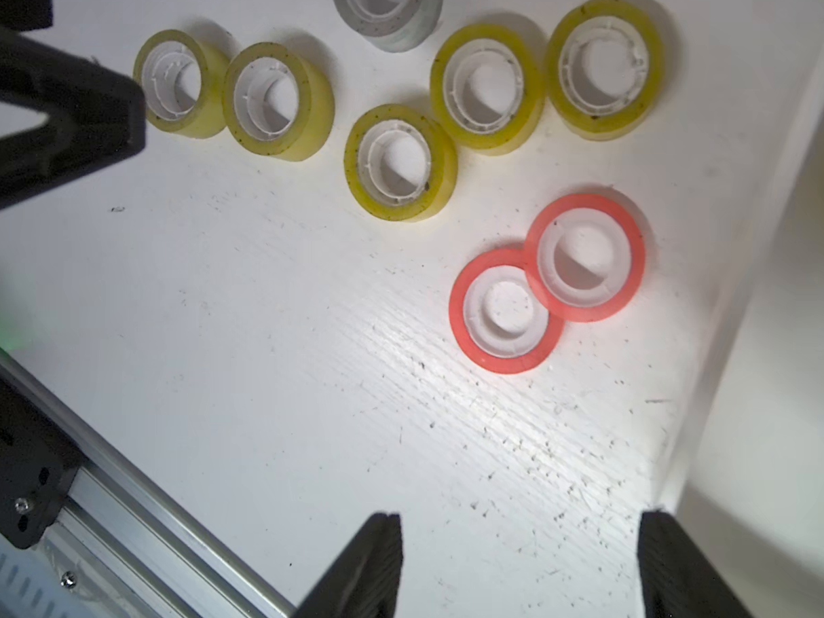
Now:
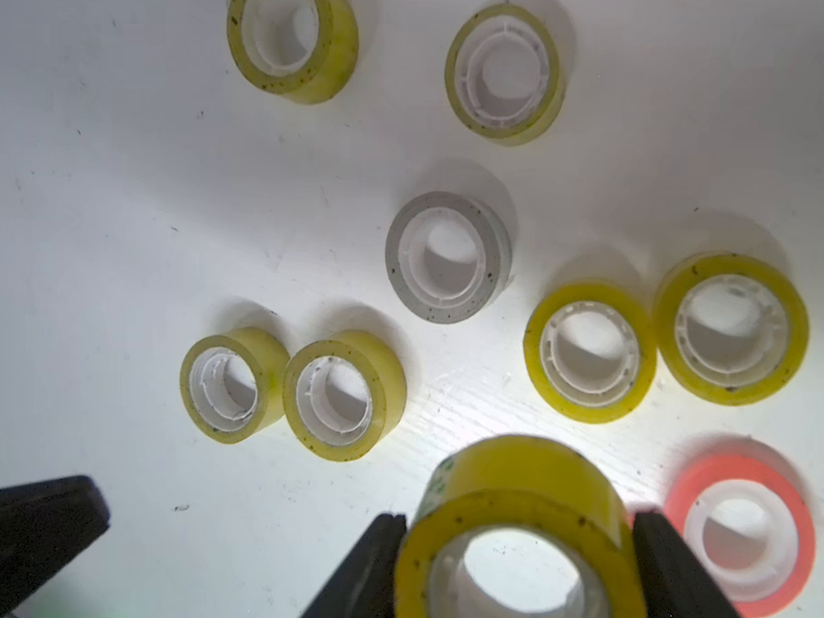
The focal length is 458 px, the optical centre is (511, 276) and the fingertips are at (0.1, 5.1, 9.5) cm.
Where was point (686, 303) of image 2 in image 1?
[571, 41]
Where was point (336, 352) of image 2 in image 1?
[274, 53]
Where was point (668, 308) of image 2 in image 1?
[556, 48]
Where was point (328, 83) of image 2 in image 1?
out of view
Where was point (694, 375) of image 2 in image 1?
[566, 101]
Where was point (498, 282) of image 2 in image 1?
[421, 5]
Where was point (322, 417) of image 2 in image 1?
[254, 120]
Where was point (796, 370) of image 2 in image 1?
[652, 109]
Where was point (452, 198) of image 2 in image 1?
out of view
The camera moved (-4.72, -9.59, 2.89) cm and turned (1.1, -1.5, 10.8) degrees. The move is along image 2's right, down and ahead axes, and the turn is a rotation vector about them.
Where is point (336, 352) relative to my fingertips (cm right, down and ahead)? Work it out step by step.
Same point in image 1: (274, 53)
Lens distortion: small, but non-square pixels can throw off triangulation
Depth ≈ 18.1 cm
Right of the camera ≈ -6.9 cm
Down from the camera ≈ 2.8 cm
From the fingertips = (right, down, depth) - fingertips = (-6.9, 2.8, 18.1) - (0.1, 5.1, 9.5) = (-7.0, -2.3, 8.6) cm
Between the fingers? no
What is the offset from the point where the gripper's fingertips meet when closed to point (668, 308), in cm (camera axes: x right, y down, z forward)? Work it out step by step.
Same point in image 1: (556, 48)
Lens distortion: small, but non-square pixels can throw off triangulation
Depth ≈ 16.1 cm
Right of the camera = (x - centre x) · depth / focal length = (668 - 511) · 16.1 / 458 = 5.5 cm
Down from the camera = (y - centre y) · depth / focal length = (308 - 276) · 16.1 / 458 = 1.1 cm
From the fingertips = (right, down, depth) - fingertips = (5.5, 1.1, 16.1) - (0.1, 5.1, 9.5) = (5.4, -4.0, 6.6) cm
Between the fingers? no
